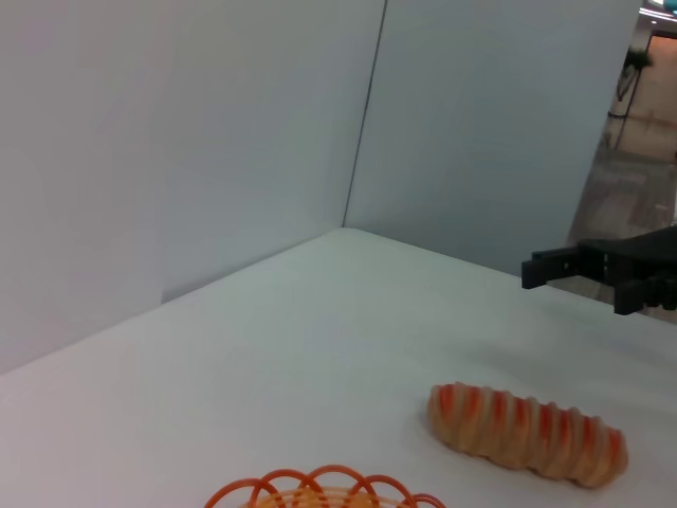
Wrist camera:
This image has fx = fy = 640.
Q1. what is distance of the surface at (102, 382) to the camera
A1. Close to 46.9 centimetres.

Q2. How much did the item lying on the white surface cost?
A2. The photo can't tell.

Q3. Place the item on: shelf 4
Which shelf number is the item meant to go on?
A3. Shelf 4

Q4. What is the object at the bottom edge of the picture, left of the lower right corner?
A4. It looks like an orange basket with a looped rim, only partly in view.

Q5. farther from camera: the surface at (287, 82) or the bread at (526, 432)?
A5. I think the surface at (287, 82).

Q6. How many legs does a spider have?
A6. A spider has eight legs.

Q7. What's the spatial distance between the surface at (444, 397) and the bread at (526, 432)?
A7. Approximately 5.9 centimetres.

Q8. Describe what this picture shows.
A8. A dark gripper reaches in from the right over a white surface holding a ridged, bread-like item and a looped orange object, with pale panels behind.

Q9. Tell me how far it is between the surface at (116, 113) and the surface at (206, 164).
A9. Roughly 12.3 centimetres in a straight line.

